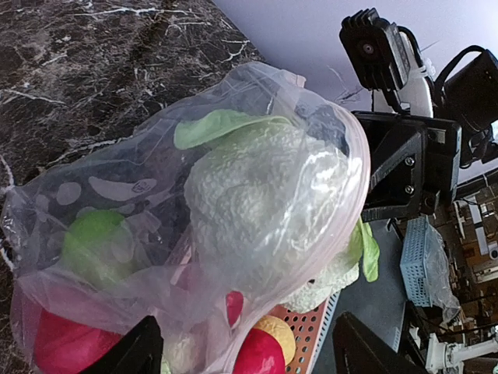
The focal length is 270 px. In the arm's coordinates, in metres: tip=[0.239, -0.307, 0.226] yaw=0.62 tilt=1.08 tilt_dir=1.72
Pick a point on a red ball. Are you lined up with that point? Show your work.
Red ball: at (260, 356)
Spot straight below the gripper: (116, 314)
Error right in the picture ≈ 0.099 m
Error up in the picture ≈ -0.031 m
Picture right, in the arm's axes = (cos(yaw), sin(yaw)) = (cos(0.62), sin(0.62)) = (0.814, 0.581)
Picture up, in the arm's axes = (-sin(yaw), cos(yaw)) = (-0.581, 0.814)
Move = error right · picture right + error up · picture up = 0.099 · (0.814, 0.581) + (-0.031) · (-0.581, 0.814) = (0.099, 0.032) m
Target = tip + move = (0.239, -0.307) + (0.099, 0.032) = (0.338, -0.275) m
Length of the move = √(0.099² + 0.032²) = 0.104 m
Lined up (within 0.02 m)? 0.104 ≥ 0.02, so no
